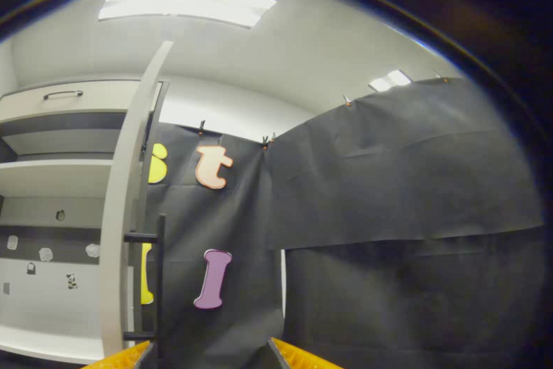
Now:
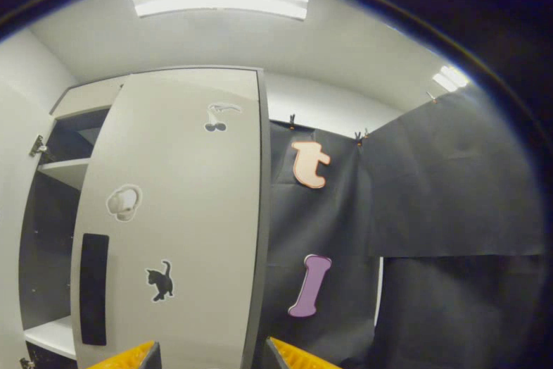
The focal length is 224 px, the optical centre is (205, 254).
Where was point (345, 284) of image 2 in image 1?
[247, 276]
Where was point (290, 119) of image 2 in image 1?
[200, 124]
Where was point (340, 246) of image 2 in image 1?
[241, 242]
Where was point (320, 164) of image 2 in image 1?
[222, 166]
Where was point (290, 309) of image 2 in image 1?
[196, 301]
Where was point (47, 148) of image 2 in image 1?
out of view
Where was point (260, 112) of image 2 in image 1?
[152, 120]
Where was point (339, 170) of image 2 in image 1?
[241, 171]
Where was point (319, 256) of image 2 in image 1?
[219, 251]
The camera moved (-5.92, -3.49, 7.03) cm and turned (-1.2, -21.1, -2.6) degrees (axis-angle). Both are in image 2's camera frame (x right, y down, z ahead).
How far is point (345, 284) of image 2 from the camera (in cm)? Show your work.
In image 1: (247, 276)
Lens distortion: too large to triangulate
Depth by eye ≈ 88.8 cm
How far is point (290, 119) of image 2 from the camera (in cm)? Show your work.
In image 1: (200, 124)
Lens distortion: too large to triangulate
Depth by eye ≈ 96.9 cm
